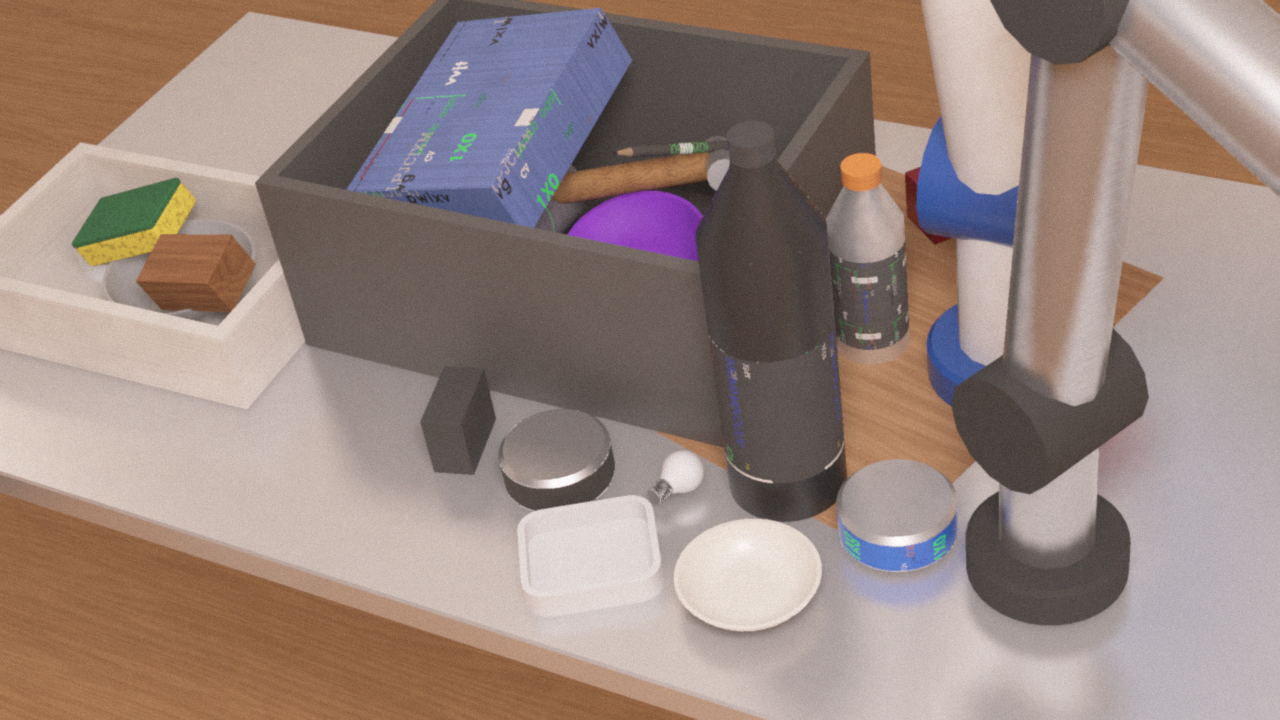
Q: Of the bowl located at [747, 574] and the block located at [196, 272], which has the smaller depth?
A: The bowl.
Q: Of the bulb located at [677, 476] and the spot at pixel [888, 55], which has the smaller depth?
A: The bulb located at [677, 476].
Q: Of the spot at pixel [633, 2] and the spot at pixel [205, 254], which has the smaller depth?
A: The spot at pixel [205, 254].
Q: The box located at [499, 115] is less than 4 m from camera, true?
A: Yes.
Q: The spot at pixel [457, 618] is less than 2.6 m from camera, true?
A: Yes.
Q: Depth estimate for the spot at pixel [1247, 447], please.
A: 1.40 m.
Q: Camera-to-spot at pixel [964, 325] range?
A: 1.44 m.
